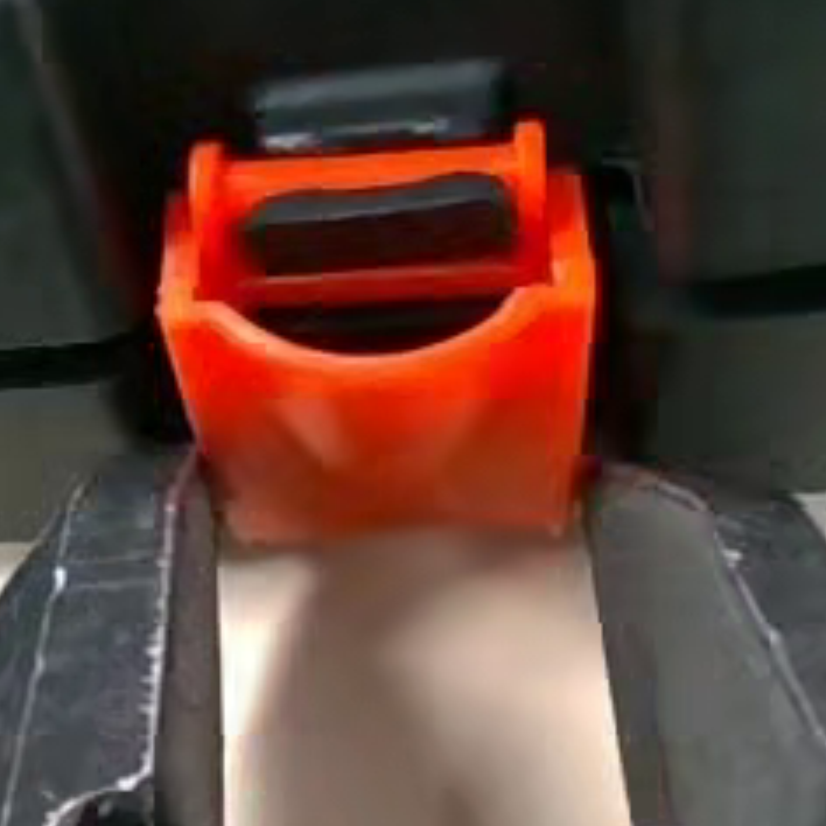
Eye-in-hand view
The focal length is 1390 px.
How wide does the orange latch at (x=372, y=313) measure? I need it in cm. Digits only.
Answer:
2.7
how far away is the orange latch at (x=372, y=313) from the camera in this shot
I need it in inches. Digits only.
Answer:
3.6
